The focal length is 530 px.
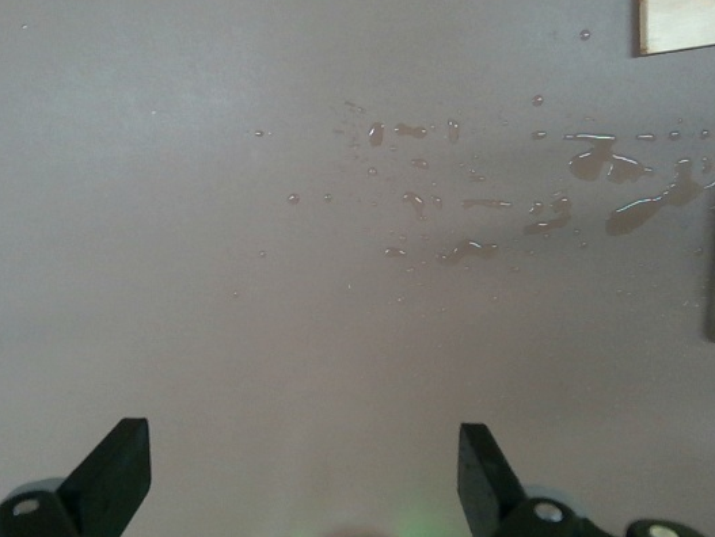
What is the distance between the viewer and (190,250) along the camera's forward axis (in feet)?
1.971

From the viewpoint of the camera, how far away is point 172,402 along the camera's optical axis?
0.656 metres

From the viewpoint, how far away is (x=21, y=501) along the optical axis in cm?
10.2

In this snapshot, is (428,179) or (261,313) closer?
(428,179)

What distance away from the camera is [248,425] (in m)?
0.667

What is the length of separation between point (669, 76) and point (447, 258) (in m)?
0.301

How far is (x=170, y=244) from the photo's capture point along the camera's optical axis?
1.964 ft

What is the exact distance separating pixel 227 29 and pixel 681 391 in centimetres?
68.1

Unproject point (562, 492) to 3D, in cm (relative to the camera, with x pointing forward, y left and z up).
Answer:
(70.2, -26.7, -29.3)

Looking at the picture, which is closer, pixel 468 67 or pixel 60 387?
pixel 468 67

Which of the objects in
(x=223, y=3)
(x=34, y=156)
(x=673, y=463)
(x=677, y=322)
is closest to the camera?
(x=223, y=3)

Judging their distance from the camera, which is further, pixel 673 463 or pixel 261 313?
pixel 673 463

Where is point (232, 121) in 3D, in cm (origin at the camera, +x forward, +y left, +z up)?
(56.1, 13.6, 16.0)

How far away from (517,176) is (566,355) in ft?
0.752

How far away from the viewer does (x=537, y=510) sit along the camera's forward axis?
0.107 meters

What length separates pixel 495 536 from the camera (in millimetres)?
99

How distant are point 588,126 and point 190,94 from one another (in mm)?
430

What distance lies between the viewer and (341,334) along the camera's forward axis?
634 mm

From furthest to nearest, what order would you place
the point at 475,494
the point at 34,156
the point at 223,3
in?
the point at 34,156, the point at 223,3, the point at 475,494

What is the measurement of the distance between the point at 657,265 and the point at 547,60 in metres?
0.268

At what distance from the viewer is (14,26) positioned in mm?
527

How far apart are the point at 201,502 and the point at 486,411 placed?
0.394m

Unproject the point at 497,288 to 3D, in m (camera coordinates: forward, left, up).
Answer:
(0.621, -0.162, -0.023)
